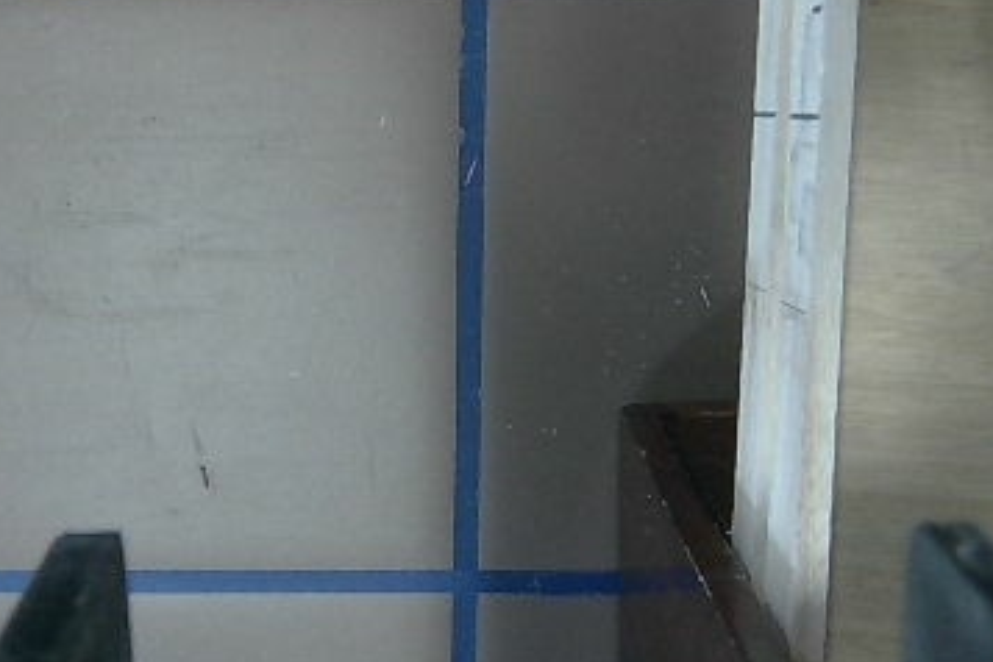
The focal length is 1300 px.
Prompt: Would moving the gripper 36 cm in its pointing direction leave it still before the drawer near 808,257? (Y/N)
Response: N.

